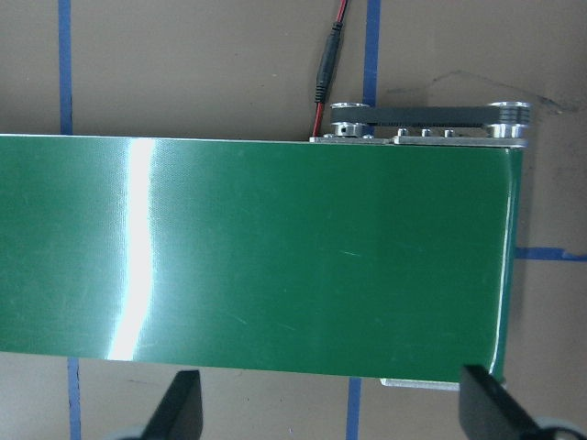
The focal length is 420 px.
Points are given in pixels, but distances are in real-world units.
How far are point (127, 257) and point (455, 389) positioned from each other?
232 mm

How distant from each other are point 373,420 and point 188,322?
0.18 metres

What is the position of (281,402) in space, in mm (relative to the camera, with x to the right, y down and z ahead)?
(-15, 157, 357)

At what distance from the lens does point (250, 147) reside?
26.6 centimetres

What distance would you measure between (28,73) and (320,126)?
9.40 inches

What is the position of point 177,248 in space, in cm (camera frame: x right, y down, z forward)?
(-8.0, 2.1, 27.9)

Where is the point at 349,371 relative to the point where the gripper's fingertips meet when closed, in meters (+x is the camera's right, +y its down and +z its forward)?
(0.023, 0.041, 0.118)

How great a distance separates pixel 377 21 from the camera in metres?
0.32

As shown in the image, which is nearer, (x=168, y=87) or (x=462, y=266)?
(x=462, y=266)

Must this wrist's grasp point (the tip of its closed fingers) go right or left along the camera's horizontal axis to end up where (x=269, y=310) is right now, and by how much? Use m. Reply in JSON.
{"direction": "left", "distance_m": 0.030}

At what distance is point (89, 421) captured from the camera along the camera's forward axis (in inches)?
14.72

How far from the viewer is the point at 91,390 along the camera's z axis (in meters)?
0.37

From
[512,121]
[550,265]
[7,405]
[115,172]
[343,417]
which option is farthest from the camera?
[7,405]

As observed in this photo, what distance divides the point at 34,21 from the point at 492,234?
0.38 m

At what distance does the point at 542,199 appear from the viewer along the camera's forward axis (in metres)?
0.32

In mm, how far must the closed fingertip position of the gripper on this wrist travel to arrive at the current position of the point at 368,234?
123

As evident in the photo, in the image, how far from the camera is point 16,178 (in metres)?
0.28

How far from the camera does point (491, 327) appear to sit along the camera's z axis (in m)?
0.27

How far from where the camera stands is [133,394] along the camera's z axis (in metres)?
0.37

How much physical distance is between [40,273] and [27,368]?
0.474 feet

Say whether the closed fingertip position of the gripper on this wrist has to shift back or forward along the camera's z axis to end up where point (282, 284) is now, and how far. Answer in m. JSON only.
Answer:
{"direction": "forward", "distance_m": 0.116}

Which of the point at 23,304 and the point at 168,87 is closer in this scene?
the point at 23,304

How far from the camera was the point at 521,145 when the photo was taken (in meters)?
0.26

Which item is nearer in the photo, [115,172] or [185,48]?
[115,172]

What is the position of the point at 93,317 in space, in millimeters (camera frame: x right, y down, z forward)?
(-140, 68, 288)

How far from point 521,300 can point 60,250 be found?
0.34m

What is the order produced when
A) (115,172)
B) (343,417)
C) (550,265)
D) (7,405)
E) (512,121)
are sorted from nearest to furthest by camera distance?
(512,121) → (115,172) → (550,265) → (343,417) → (7,405)
